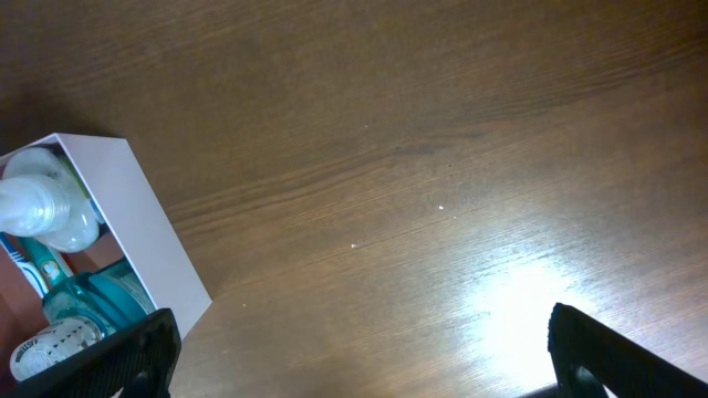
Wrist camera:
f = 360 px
Operator: side-to-side offset of the toothbrush from fingertips
Robot: 31.4 centimetres left
Operator: Robot, how far forward along the approach axis is the toothbrush from your fingertips?
Robot: 21.1 centimetres
